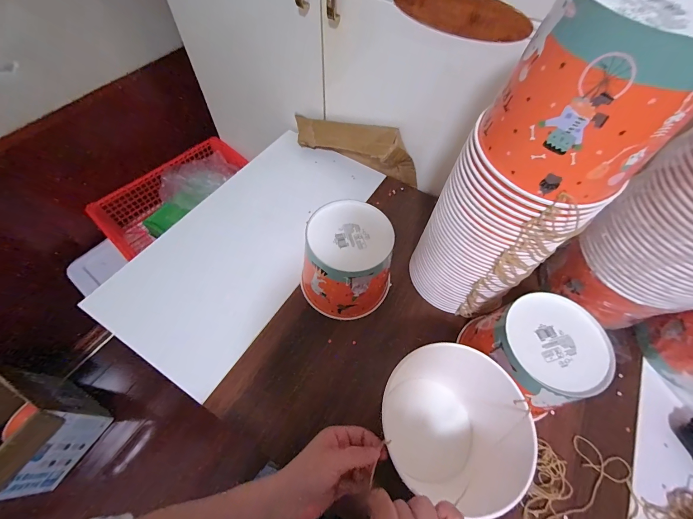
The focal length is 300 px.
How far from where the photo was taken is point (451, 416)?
44.0 cm

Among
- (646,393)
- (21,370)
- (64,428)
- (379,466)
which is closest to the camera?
(379,466)

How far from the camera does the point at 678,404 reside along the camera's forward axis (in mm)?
476

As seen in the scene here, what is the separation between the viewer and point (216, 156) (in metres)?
1.112

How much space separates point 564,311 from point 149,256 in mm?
670

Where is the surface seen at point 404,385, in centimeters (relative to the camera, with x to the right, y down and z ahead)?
(8.7, 19.0, 45.8)

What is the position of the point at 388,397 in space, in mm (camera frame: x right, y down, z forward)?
(62, 204, 448)

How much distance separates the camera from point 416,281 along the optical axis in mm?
544

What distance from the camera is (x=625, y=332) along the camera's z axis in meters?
0.527

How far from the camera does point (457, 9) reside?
0.427 m

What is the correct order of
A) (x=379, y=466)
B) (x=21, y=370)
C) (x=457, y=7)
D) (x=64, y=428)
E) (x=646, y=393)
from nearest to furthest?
1. (x=379, y=466)
2. (x=457, y=7)
3. (x=646, y=393)
4. (x=64, y=428)
5. (x=21, y=370)

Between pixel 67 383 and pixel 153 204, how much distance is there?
677 millimetres

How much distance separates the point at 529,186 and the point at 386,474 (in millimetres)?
318

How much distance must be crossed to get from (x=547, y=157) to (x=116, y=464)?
161.1cm

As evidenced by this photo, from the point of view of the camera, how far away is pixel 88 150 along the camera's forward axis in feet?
2.625

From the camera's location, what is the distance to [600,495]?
0.410m

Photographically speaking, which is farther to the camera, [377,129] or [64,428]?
[64,428]

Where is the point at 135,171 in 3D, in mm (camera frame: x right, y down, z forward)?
(-683, -285, 982)

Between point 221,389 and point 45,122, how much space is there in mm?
709

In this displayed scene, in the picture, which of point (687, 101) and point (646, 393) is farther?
point (646, 393)

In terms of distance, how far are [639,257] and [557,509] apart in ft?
1.131

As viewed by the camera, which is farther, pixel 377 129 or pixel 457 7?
pixel 377 129

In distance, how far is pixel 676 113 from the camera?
0.711ft
